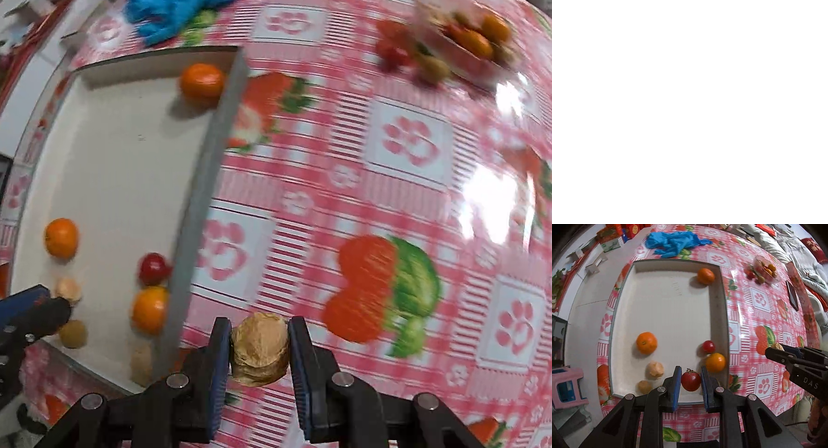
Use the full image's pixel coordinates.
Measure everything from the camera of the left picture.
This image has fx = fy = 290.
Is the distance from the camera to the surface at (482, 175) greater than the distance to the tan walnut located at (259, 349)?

yes

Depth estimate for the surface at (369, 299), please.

approximately 186 mm

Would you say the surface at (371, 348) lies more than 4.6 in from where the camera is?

yes

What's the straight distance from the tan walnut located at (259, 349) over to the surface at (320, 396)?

approximately 33 mm

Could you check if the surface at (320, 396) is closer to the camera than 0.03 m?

no

